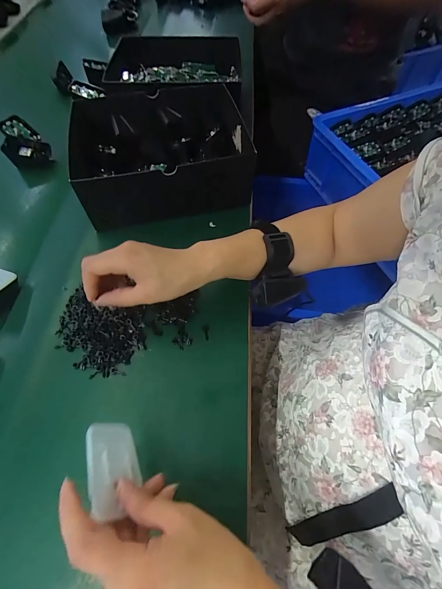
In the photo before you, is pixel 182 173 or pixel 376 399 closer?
pixel 376 399

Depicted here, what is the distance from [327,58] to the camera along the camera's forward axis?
66.9 cm

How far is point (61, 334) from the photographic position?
0.343 meters

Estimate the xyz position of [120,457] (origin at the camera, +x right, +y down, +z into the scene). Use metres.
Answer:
(-0.082, 0.132, 0.236)

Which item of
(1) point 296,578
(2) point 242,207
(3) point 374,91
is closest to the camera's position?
(1) point 296,578

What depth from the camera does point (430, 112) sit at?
2.097 feet

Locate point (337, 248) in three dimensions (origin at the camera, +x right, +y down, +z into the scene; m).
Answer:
(0.140, -0.055, 0.348)

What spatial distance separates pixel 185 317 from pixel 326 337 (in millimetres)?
198

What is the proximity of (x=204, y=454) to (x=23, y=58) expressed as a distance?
1.141 metres

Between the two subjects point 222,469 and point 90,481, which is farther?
point 222,469

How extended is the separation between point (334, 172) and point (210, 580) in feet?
2.221

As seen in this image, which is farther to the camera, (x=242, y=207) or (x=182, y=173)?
(x=242, y=207)

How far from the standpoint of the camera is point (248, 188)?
16.67 inches

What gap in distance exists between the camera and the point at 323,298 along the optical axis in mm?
509

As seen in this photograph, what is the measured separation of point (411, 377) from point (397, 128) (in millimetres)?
594

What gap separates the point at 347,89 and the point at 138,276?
752 millimetres

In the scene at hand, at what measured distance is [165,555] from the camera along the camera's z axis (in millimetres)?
177

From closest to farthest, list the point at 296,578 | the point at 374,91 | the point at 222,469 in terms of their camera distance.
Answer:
the point at 222,469
the point at 296,578
the point at 374,91

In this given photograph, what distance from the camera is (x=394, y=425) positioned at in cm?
21.0

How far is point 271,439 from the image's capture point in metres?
0.368

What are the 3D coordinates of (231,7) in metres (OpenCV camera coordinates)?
(0.030, -0.773, 0.784)

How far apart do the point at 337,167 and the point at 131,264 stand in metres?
0.527

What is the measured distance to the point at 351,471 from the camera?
278mm
